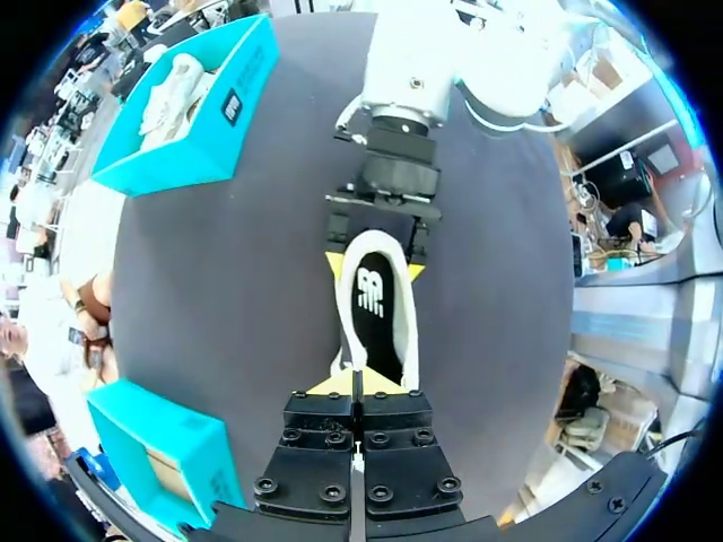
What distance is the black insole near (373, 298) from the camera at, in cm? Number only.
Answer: 28.8
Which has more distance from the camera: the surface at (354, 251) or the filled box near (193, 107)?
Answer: filled box near (193, 107)
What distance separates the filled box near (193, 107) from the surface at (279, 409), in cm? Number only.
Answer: 62.2
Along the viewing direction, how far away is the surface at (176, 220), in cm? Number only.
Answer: 32.6
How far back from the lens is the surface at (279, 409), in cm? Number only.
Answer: 31.2
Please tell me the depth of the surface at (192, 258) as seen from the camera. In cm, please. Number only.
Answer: 32.3
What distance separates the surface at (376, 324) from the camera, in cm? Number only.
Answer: 28.6
